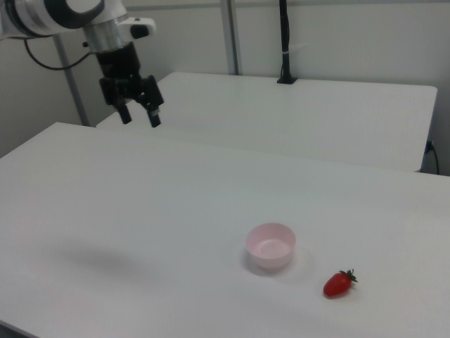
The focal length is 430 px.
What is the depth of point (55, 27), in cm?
69.5
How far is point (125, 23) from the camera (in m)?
0.78
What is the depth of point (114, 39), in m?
0.78
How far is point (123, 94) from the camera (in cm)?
86.8
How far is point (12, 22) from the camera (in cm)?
71.7
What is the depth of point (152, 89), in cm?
82.4
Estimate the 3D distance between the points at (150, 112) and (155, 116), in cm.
1.3
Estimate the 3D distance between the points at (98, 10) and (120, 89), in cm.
17.2
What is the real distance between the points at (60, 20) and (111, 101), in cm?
25.0
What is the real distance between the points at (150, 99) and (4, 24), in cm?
27.2
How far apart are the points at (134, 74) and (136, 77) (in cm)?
0.5
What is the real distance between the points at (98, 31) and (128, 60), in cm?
7.4
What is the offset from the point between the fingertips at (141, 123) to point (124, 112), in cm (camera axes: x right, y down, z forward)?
-3.9, -2.6, 1.5
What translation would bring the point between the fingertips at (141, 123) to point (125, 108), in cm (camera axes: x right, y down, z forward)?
-3.8, -3.5, 1.5
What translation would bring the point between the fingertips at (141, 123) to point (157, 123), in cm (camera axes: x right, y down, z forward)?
4.0, 0.4, -3.7
